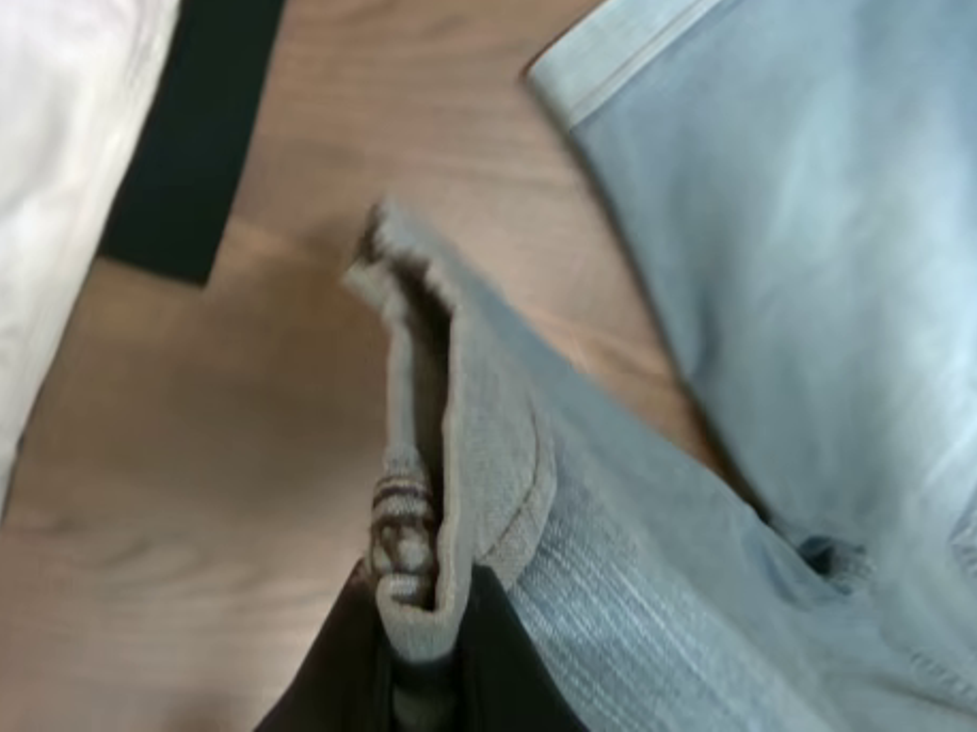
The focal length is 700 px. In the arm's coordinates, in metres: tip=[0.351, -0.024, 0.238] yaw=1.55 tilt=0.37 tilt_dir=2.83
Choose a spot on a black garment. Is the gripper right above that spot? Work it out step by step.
Black garment: at (169, 210)
Going straight down, the gripper lands at: (379, 365)
Error right in the picture ≈ -0.098 m
Error up in the picture ≈ 0.072 m
Picture right, in the arm's axes = (cos(yaw), sin(yaw)) = (cos(1.55), sin(1.55)) = (0.021, 1.000)
Picture up, in the arm's axes = (-sin(yaw), cos(yaw)) = (-1.000, 0.021)
Move = error right × picture right + error up × picture up = -0.098 × (0.021, 1.000) + 0.072 × (-1.000, 0.021) = (-0.074, -0.096) m
New position = tip + move = (0.351, -0.024) + (-0.074, -0.096) = (0.277, -0.120) m
Length of the move = √((-0.074)² + (-0.096)²) = 0.121 m
Lined up (within 0.02 m)? 0.121 ≥ 0.02, so no
